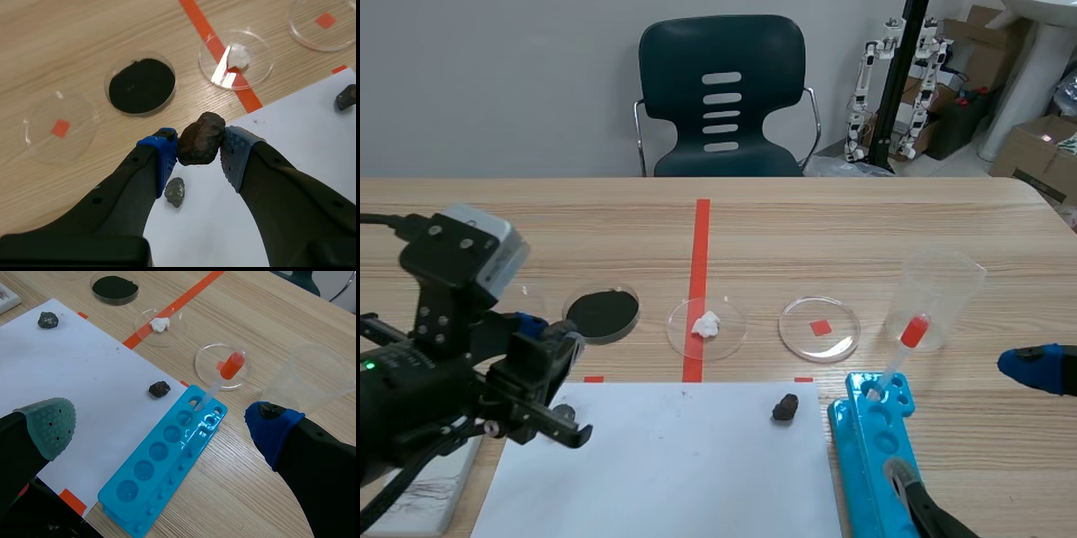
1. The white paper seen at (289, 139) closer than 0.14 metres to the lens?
no
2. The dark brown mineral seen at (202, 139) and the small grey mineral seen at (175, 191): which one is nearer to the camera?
the dark brown mineral
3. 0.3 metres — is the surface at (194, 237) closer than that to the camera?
yes
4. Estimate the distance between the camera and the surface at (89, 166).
~0.246 metres
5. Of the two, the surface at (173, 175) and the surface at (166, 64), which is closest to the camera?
the surface at (173, 175)
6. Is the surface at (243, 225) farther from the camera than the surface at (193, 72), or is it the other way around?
the surface at (193, 72)
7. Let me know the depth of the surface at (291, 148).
~0.234 metres
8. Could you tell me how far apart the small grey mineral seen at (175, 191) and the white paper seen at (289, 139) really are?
~0.135 metres
